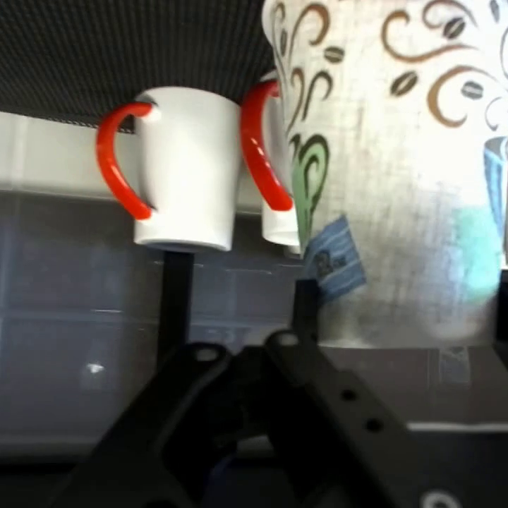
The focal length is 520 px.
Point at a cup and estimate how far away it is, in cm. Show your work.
Location: (410, 183)
Edge pixels: (293, 173), (505, 173)
Size in pixels = 505 - 293 = 212 px
True size: about 6.3 cm
Depth = focal length * true size / size in pixels = 520 * 6.3 / 212 = 15.5 cm
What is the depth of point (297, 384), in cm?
10.1
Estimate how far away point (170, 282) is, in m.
0.451
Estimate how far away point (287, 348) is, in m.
0.119
